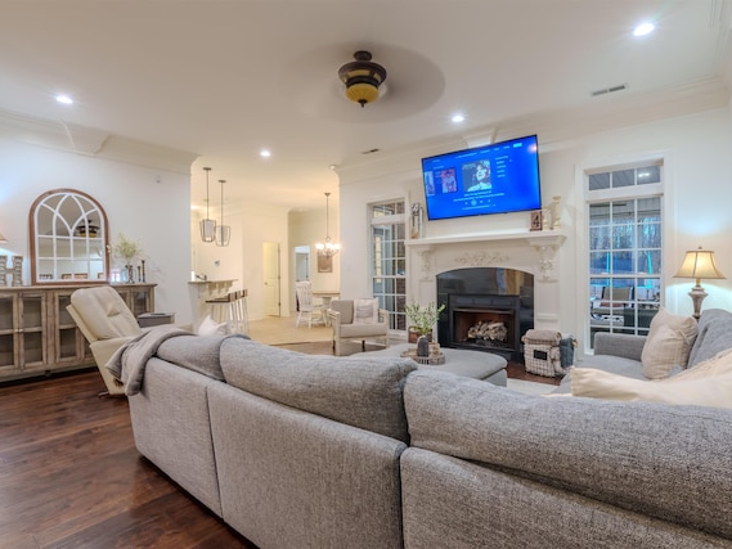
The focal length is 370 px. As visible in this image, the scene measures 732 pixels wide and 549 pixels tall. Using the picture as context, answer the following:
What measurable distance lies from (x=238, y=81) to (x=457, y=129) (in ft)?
8.24

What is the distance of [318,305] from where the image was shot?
8792mm

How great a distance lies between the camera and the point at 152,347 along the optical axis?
206cm

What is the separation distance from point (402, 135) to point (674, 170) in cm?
290

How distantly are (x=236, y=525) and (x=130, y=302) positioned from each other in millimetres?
3982

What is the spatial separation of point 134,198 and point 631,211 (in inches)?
239

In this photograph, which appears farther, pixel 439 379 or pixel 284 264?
pixel 284 264

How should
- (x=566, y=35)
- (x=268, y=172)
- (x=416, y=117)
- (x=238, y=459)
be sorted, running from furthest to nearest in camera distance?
(x=268, y=172) > (x=416, y=117) > (x=566, y=35) > (x=238, y=459)

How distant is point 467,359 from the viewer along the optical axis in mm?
2998

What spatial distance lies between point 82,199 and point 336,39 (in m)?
3.87

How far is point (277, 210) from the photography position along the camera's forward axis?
9220mm

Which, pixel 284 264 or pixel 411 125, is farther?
pixel 284 264

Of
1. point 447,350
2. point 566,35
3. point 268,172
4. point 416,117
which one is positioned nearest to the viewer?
point 566,35

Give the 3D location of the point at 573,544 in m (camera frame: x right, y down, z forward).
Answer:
(0.40, 0.52, 0.70)

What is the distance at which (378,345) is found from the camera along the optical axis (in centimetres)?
562

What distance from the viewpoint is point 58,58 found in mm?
2976

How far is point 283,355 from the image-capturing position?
4.76 ft

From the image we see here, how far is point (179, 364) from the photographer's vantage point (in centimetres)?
190

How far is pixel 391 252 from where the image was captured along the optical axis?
5.83m

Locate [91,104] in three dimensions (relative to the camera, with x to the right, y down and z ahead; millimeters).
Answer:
(-2758, -1713, 3792)

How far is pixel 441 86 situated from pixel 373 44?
2.98 feet

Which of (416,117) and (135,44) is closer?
(135,44)

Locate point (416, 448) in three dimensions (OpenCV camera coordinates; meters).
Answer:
(0.14, 0.47, 0.99)
